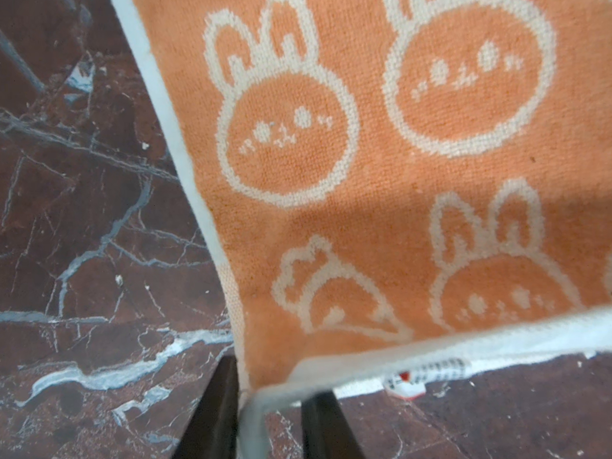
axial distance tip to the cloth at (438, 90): 4.4 cm
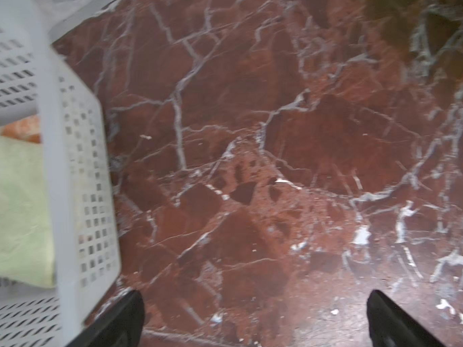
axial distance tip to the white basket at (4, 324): 7.1 cm
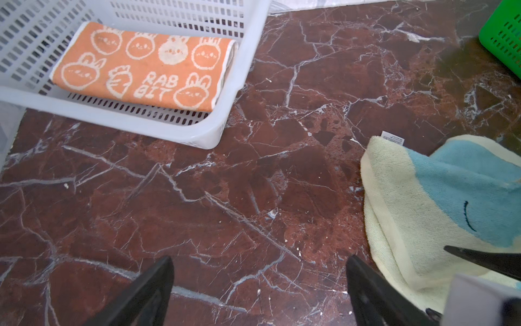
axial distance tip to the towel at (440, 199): 9.6 cm
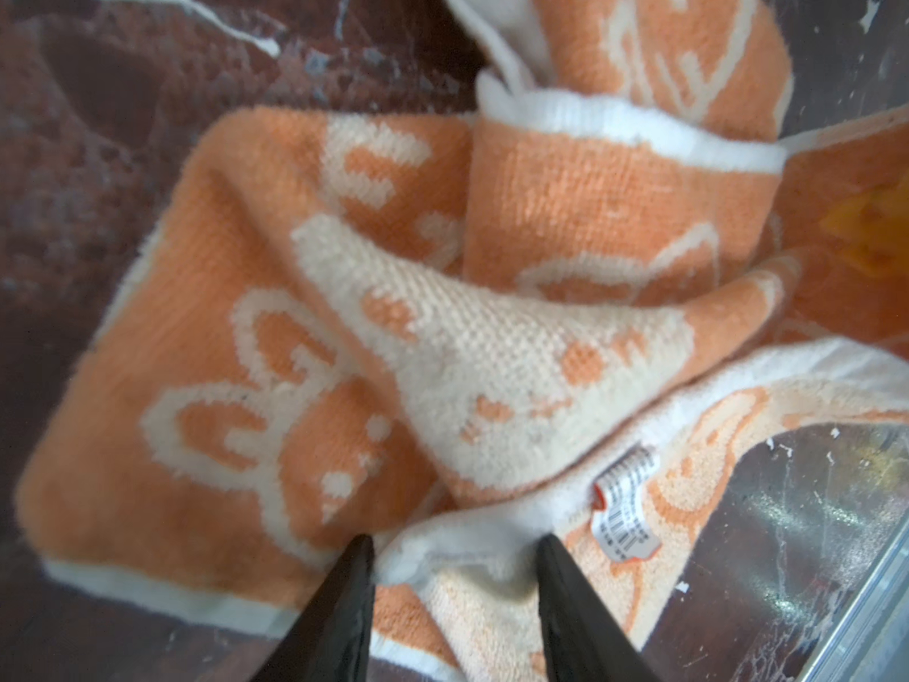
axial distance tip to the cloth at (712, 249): 2.5 cm
